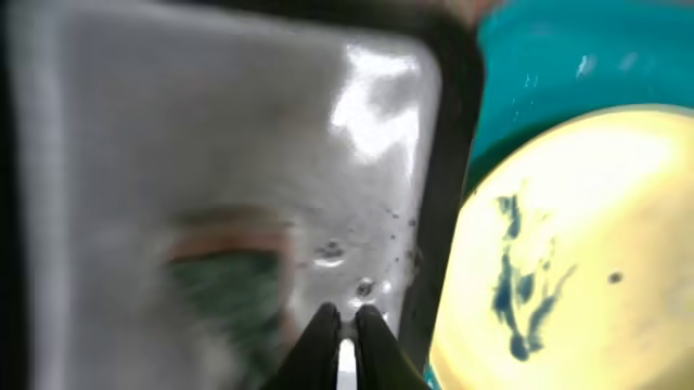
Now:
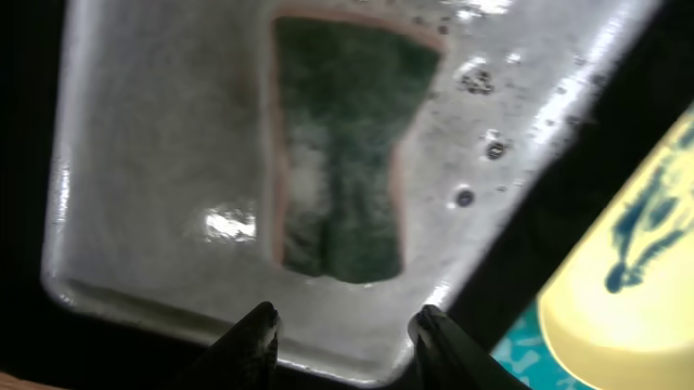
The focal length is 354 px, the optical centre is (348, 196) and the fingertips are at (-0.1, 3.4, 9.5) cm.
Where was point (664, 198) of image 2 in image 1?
[521, 277]
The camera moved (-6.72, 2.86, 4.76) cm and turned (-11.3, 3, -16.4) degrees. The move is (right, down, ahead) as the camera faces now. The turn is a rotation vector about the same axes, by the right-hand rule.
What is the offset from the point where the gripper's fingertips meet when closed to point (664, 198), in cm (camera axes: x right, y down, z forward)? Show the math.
Match in image 1: (521, 277)
Lens distortion: small
With the camera's turn undone = (521, 277) rotated by (11.3, -3, 16.4) degrees = (475, 246)
Shift in x = 475 - 664 = -189 px
Pixels from centre = 475 - 348 = 127 px
Depth = (focal length * move right - pixels from centre * move ahead) / shift = (354 * (-6.72) - 127 * 4.76) / (-189) = (-2378.88 - 604.52) / (-189) = -2983.4 / (-189) = 15.8 cm
Right of the camera ~ 14.3 cm
Down from the camera ~ 0.1 cm
From the fingertips = (right, down, depth) - fingertips = (14.3, 0.1, 15.8) - (-0.1, 3.4, 9.5) = (14.4, -3.3, 6.3) cm
Between the fingers? no
